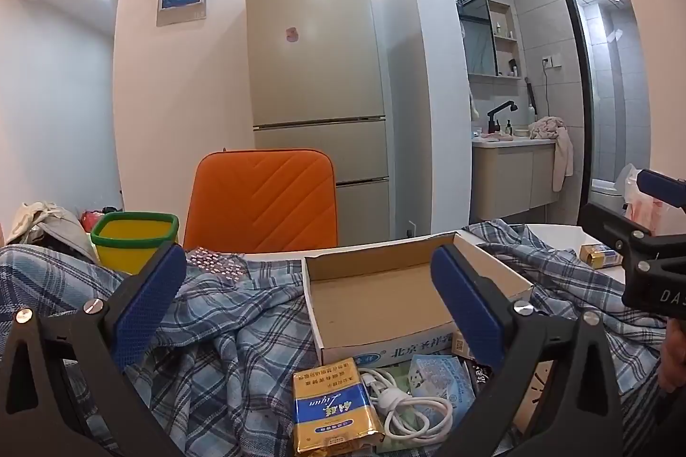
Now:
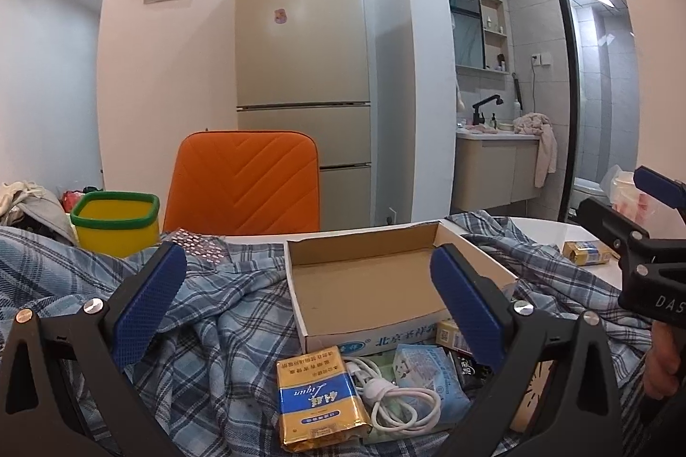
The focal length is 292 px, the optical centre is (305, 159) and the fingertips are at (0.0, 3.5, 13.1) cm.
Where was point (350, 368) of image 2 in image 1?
[365, 379]
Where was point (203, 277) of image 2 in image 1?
[223, 293]
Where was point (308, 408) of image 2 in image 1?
[322, 417]
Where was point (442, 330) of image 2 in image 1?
[457, 340]
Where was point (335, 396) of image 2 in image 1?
[349, 406]
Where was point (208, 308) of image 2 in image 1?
[227, 323]
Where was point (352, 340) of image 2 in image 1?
[367, 352]
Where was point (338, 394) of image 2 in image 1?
[352, 404]
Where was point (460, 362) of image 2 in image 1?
[475, 371]
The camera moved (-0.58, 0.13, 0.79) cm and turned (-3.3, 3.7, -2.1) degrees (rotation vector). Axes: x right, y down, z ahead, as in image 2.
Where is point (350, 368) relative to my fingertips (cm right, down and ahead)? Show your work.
Match in image 1: (365, 379)
Lens distortion: too large to triangulate
Depth ≈ 19.6 cm
Right of the camera ≈ 3.8 cm
Down from the camera ≈ 17.4 cm
From the fingertips = (right, down, depth) − fingertips = (3.8, 17.4, 19.6) − (0.0, 3.5, 13.1) = (3.8, 13.9, 6.5) cm
If I closed now, would that point be between the fingertips? no
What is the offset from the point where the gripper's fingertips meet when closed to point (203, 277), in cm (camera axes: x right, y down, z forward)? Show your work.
Match in image 1: (223, 293)
Lens distortion: too large to triangulate
Depth ≈ 32.4 cm
Right of the camera ≈ -12.6 cm
Down from the camera ≈ 14.5 cm
From the fingertips = (right, down, depth) − fingertips = (-12.6, 14.5, 32.4) − (0.0, 3.5, 13.1) = (-12.6, 11.0, 19.3) cm
If I closed now, would that point be between the fingertips? no
